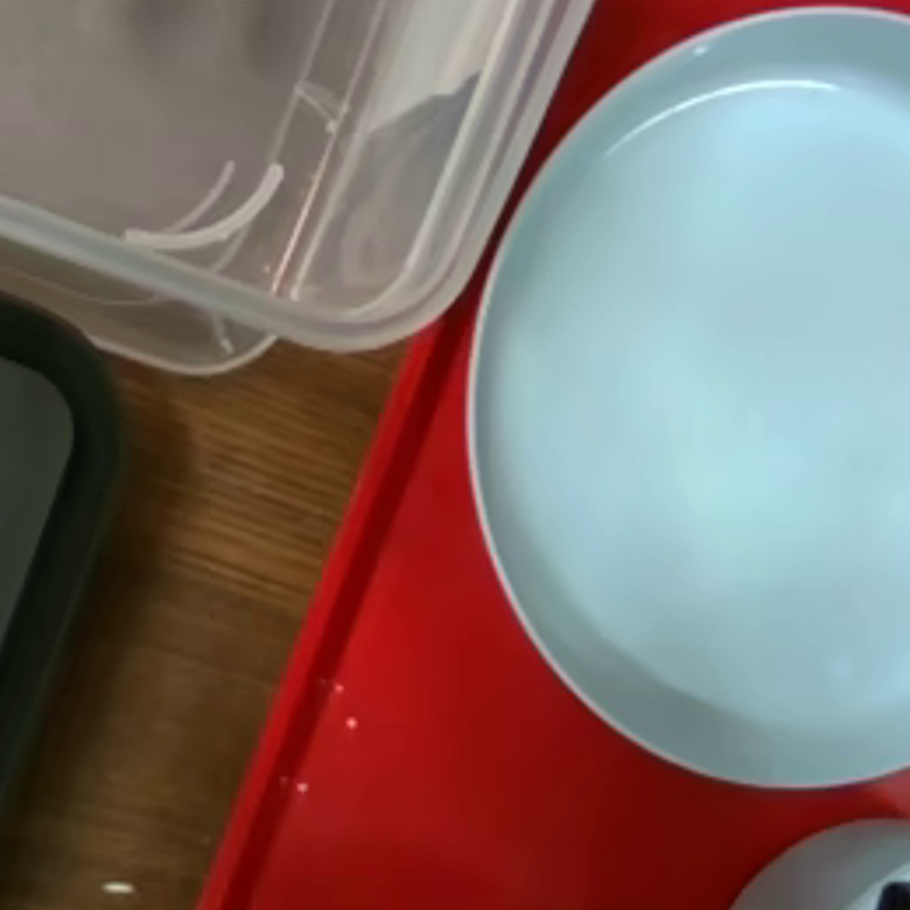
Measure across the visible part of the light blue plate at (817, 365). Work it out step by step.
True size ≈ 18.5 cm
Opposite edges: (737, 777), (890, 15)
Apparent size = √((890 - 737)² + (777 - 15)²) = 777 px
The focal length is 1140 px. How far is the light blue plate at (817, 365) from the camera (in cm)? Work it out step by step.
Distance = focal length × true size / apparent size = 1140 × 18.5 / 777 = 27.1 cm
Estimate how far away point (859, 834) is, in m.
0.288
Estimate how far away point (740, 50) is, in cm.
26.8
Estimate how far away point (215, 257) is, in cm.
25.3
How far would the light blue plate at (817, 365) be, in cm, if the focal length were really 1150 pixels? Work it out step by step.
Distance = focal length × true size / apparent size = 1150 × 18.5 / 777 = 27.4 cm
